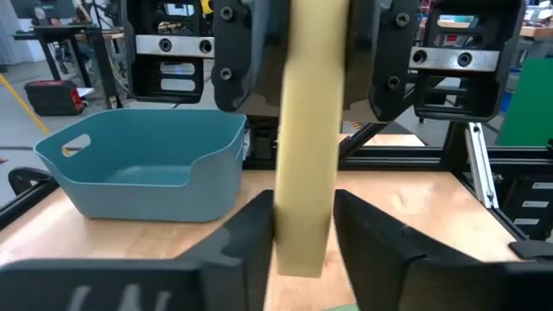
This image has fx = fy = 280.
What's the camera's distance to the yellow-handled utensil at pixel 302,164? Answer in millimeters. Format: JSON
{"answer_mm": 88}

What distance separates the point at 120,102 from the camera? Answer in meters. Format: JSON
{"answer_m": 3.483}

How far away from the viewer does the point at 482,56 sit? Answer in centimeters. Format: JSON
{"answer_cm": 13.7}

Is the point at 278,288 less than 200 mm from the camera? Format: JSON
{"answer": false}

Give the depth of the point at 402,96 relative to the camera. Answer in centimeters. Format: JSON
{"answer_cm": 12.7}

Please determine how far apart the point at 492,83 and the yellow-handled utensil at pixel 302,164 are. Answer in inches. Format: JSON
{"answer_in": 4.6}

